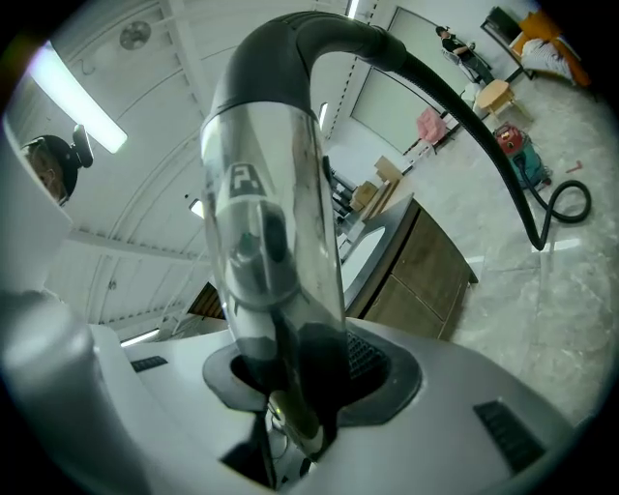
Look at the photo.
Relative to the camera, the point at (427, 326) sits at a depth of 0.52 m.
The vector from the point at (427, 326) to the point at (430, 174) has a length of 3.11 m.
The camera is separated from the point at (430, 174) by 2.25 m.
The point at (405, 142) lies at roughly 3.32 m from the camera.
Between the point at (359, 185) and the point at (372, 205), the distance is 2.02 m.
